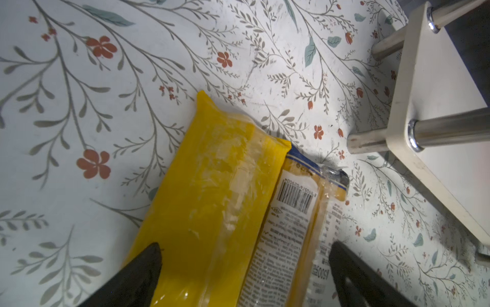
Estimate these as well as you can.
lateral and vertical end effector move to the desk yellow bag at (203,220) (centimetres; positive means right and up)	-3, 0
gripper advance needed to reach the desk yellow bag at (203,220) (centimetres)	2
